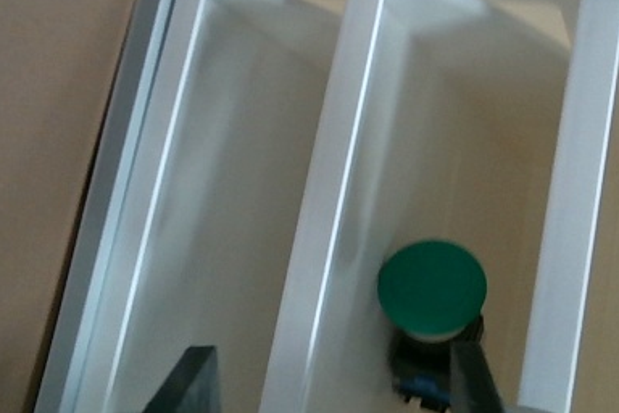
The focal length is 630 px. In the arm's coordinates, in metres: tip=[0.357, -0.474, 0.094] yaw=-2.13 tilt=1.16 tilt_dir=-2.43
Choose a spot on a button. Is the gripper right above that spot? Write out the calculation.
Button: at (431, 300)
Going straight down, the gripper lands at: (293, 360)
Offset right in the image ≈ 0.057 m
Offset up in the image ≈ -0.012 m (measured in the arm's xy plane; from this camera angle, the point appears above the landing spot)
Image right, in the arm's axes = (cos(yaw), sin(yaw)) = (cos(-2.13), sin(-2.13)) = (-0.531, -0.848)
Image up, in the arm's axes = (-sin(yaw), cos(yaw)) = (0.848, -0.531)
Move = offset right * image right + offset up * image up = 0.057 * (-0.531, -0.848) + (-0.012) * (0.848, -0.531) = (-0.040, -0.042) m
Target = tip + move = (0.357, -0.474) + (-0.040, -0.042) = (0.317, -0.516) m
Distance to move = sqrt((-0.040)^2 + (-0.042)^2) = 0.058 m
Lined up (within 0.02 m)? 0.058 >= 0.02, so no
